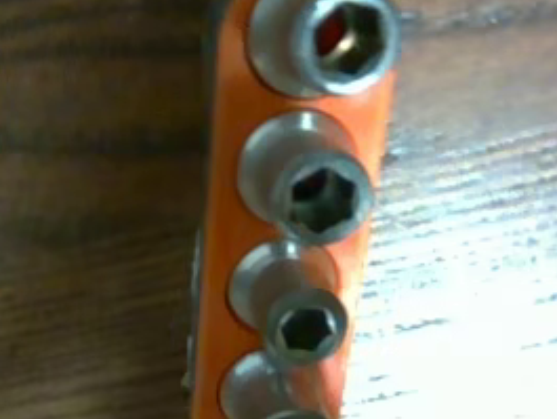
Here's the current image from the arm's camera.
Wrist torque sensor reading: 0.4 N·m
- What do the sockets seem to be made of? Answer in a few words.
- Shiny metal
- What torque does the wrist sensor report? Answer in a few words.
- 0.4 N·m
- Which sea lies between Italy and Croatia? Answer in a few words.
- The Adriatic Sea
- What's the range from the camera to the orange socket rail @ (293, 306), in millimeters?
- 64mm
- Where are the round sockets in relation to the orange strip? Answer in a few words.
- Set in the orange strip
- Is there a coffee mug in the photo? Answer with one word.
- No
